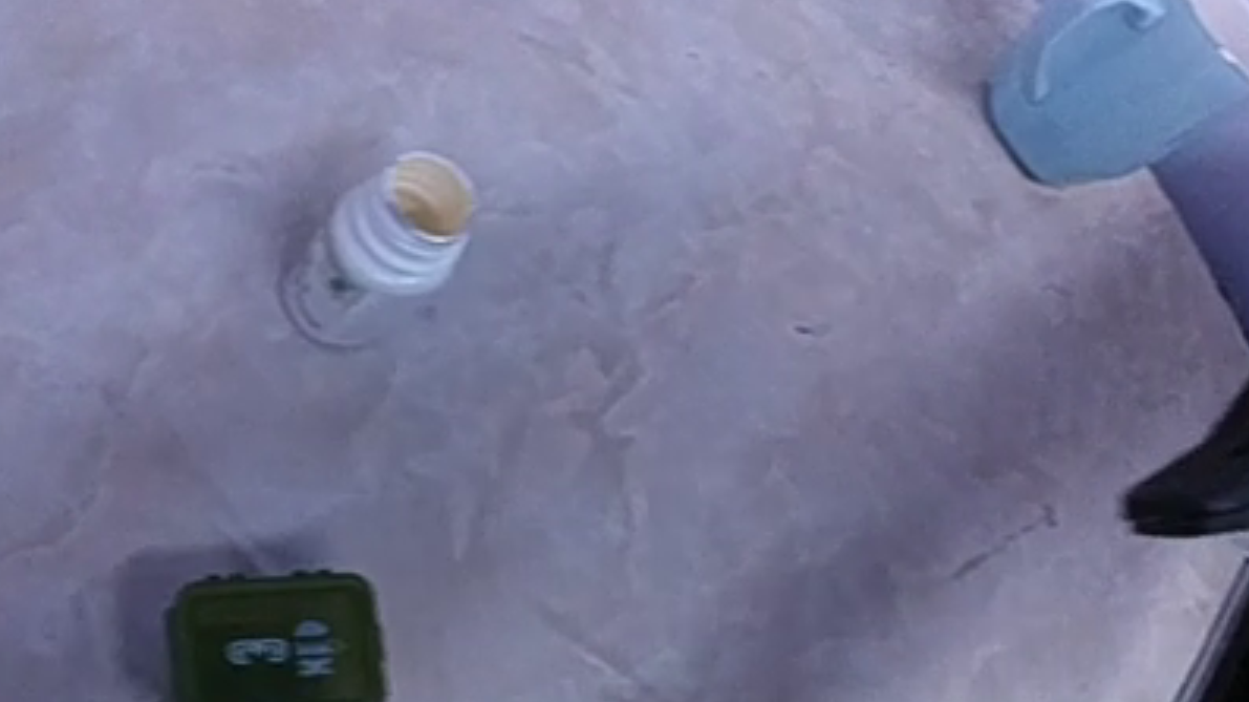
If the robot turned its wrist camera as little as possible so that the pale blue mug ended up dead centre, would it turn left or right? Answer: right
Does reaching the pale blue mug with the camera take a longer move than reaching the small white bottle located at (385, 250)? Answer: yes
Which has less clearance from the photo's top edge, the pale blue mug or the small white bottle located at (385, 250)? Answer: the pale blue mug
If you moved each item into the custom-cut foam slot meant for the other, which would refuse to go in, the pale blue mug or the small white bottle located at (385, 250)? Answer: the pale blue mug
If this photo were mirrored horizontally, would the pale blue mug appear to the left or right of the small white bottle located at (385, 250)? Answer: left
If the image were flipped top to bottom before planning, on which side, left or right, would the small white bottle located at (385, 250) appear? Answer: left
